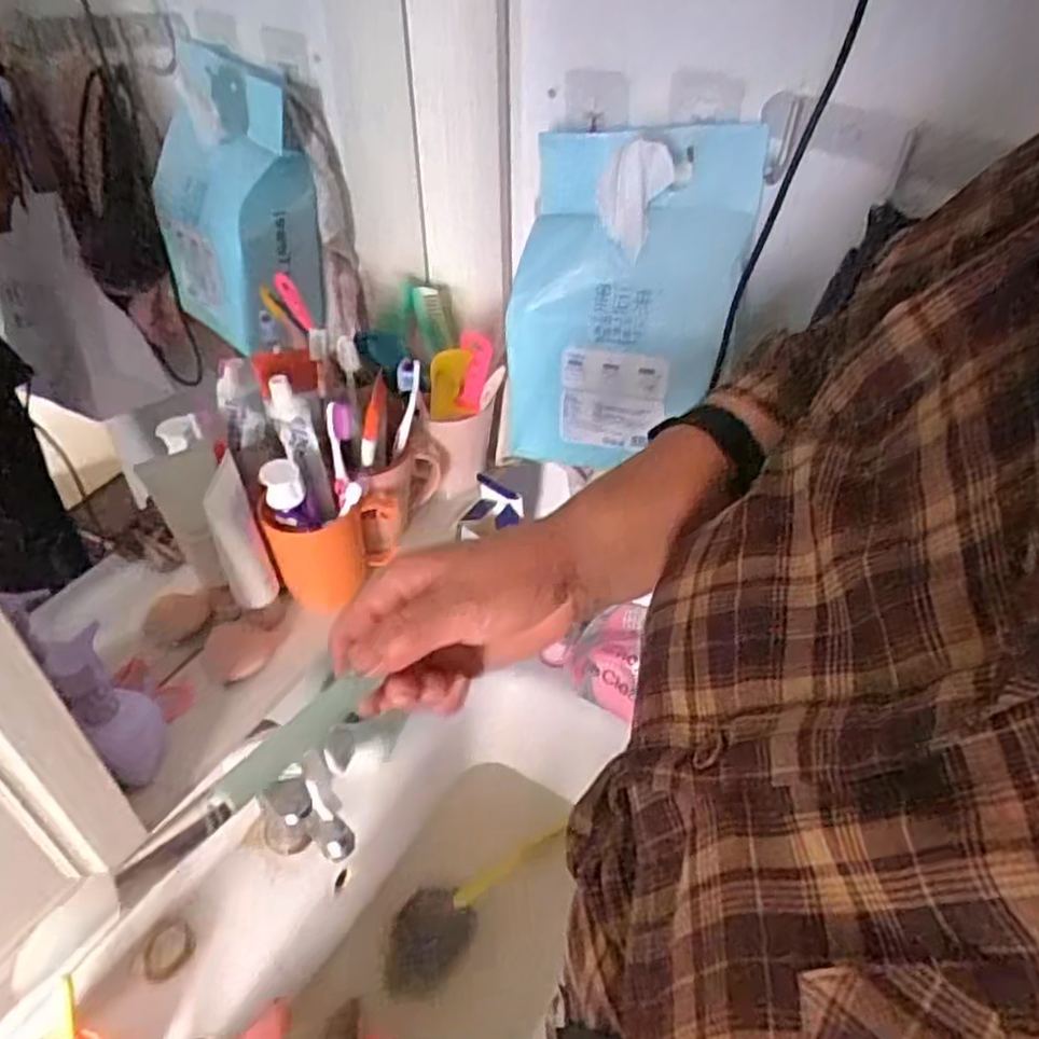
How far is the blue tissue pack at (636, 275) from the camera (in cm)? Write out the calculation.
Edge pixels: (658, 126), (593, 470)
True size ≈ 27.5 cm
Apparent size = sqrt((658 - 593)^2 + (470 - 126)^2) = 350 px
Focal length ≈ 800 px
Distance from the camera = focal length * true size / apparent size = 800 * 27.5 / 350 = 62.9 cm
